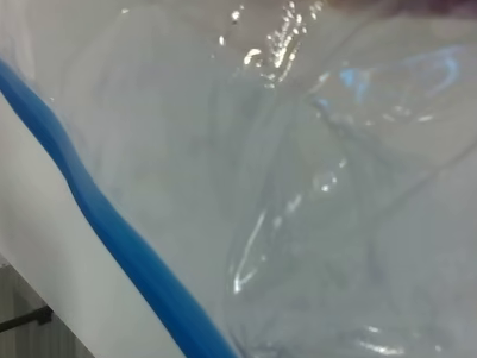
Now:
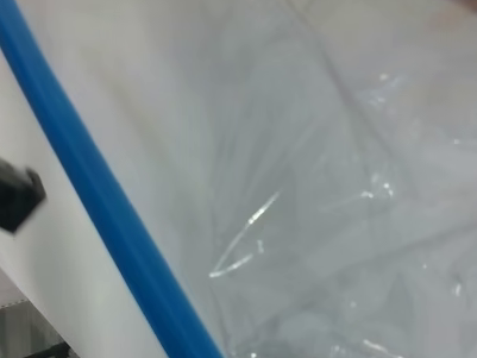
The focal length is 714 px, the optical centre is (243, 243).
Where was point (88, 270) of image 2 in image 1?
[67, 232]
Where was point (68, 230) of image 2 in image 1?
[46, 191]
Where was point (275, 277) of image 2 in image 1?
[256, 238]
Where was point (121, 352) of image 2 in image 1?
[102, 315]
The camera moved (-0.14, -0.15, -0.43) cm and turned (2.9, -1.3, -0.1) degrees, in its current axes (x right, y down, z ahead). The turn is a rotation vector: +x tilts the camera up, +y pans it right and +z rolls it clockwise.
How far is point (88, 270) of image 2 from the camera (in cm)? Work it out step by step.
In image 1: (67, 232)
Lens distortion: small
Corrected for the turn = (67, 232) rotated by (-2.9, 1.3, 0.1) degrees = (84, 268)
Shift in x = 84 − 88 = -4 px, too small to triangulate
Depth by eye ≈ 48.4 cm
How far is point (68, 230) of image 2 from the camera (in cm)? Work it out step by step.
In image 1: (46, 191)
Lens distortion: small
Corrected for the turn = (46, 191) rotated by (-2.9, 1.3, 0.1) degrees = (64, 227)
Shift in x = 64 − 68 = -4 px, too small to triangulate
Depth by eye ≈ 49.3 cm
